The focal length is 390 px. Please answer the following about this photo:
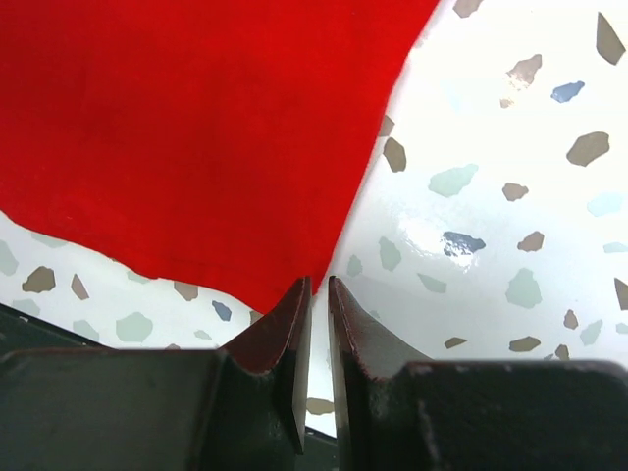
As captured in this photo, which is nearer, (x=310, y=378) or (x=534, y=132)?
(x=534, y=132)

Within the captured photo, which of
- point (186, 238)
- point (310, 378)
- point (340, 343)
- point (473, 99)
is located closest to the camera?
point (340, 343)

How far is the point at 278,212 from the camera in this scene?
0.522ft

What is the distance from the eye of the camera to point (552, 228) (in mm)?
160

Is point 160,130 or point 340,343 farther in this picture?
point 160,130

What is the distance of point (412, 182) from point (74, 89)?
0.457ft

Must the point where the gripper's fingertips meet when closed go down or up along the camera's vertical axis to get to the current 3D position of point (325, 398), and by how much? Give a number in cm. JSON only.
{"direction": "down", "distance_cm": 6.3}

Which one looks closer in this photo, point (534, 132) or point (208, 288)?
point (534, 132)

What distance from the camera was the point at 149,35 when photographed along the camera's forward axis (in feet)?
0.461

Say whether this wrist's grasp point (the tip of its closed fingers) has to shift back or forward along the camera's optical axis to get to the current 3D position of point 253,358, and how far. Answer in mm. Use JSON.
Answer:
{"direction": "back", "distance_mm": 76}

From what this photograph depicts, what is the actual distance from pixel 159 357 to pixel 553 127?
0.163 meters

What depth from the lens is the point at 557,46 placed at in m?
0.138

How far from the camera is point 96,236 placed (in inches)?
6.69

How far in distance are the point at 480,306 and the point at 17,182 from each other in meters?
0.211

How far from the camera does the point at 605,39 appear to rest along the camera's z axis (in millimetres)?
136

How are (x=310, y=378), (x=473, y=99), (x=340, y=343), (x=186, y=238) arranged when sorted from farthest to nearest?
(x=310, y=378) → (x=186, y=238) → (x=473, y=99) → (x=340, y=343)

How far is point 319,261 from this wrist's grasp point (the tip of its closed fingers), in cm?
1.8

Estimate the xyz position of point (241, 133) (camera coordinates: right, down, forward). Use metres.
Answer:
(-0.031, -0.042, 0.150)

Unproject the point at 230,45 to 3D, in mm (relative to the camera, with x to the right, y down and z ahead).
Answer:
(-34, -72, 141)

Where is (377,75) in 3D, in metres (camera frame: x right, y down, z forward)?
(0.020, -0.060, 0.139)

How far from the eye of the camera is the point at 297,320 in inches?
4.02

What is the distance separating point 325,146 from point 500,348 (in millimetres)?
125

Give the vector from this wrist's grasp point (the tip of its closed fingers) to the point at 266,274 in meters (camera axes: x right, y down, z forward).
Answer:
(-0.023, -0.004, 0.020)

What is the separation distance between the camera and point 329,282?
16.0 cm

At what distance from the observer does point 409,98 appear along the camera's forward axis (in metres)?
0.147

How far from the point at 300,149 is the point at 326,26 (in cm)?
4.4

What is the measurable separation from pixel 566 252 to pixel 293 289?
12.0 centimetres
